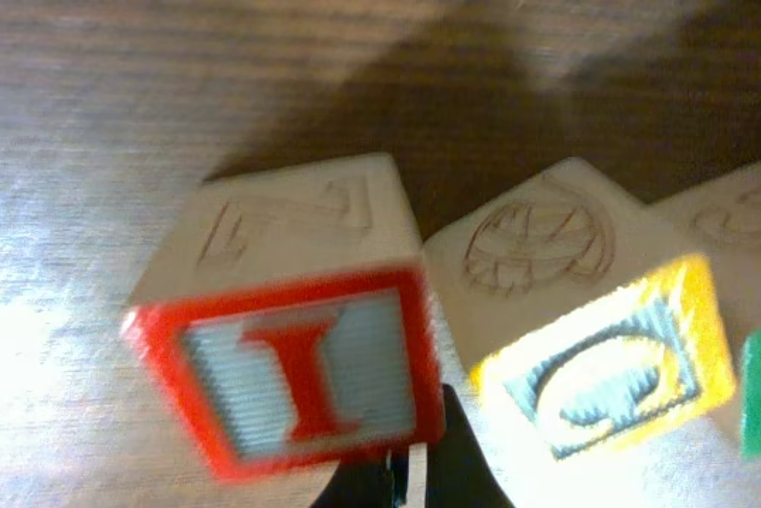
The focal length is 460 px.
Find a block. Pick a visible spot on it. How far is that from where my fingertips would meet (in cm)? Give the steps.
Where the fingertips would meet: at (396, 418), depth ≈ 9.5 cm
Block: at (279, 330), depth ≈ 5.1 cm
Forward = object depth − fingertip depth = 5.1 − 9.5 = -4.4 cm
Right of the fingertips ≈ -1.3 cm
Down from the fingertips ≈ -2.5 cm
Distance = √(forward² + right² + down²) = √((-4.4)² + (-1.3)² + (-2.5)²) = 5.2 cm
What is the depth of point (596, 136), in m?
0.073
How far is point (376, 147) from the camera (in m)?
0.070
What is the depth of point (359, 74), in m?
0.064
